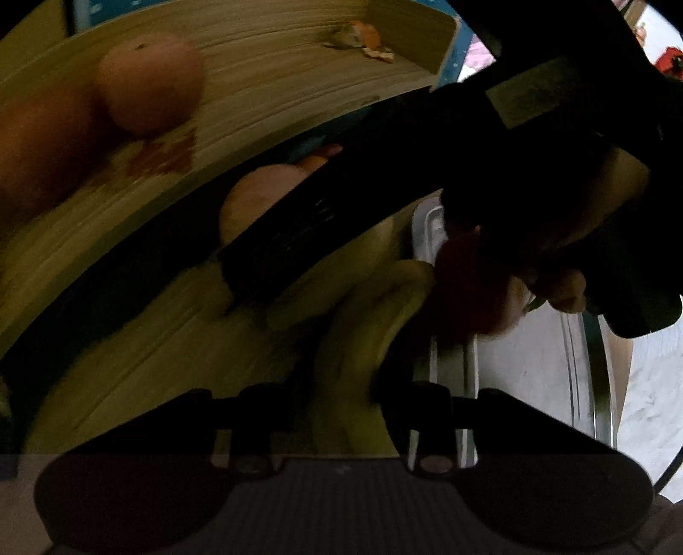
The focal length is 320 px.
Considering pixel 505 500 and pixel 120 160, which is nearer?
pixel 505 500

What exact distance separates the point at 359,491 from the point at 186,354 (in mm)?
145

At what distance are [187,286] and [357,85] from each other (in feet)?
0.65

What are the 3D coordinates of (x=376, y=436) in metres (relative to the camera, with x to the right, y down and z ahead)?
(0.014, 0.061, 0.128)

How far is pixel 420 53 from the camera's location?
0.25 meters

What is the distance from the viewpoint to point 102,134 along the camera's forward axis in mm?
117

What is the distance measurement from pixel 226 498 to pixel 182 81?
0.586 ft

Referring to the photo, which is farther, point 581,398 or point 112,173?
point 581,398

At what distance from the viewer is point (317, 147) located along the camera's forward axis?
22.9cm

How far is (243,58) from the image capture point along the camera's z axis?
19.3 cm

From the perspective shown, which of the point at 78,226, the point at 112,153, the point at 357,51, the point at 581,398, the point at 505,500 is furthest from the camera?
the point at 357,51

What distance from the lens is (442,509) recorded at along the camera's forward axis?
0.146 ft

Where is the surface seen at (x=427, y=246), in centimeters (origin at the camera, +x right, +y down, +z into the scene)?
(6.0, -3.5, 22.0)

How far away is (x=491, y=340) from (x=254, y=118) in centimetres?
21.7

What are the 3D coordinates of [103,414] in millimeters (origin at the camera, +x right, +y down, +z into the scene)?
(-137, 68, 133)

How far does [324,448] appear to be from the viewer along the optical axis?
0.14 meters

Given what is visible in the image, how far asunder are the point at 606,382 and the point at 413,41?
0.38 metres

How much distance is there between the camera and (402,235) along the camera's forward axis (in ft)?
0.77

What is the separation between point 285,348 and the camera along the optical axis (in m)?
0.18

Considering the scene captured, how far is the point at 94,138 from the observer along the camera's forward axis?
10.9 centimetres

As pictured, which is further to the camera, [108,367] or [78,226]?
[108,367]

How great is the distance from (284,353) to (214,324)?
0.04 meters

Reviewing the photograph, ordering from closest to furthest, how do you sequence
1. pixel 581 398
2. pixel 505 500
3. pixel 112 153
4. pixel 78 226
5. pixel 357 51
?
pixel 505 500, pixel 78 226, pixel 112 153, pixel 581 398, pixel 357 51
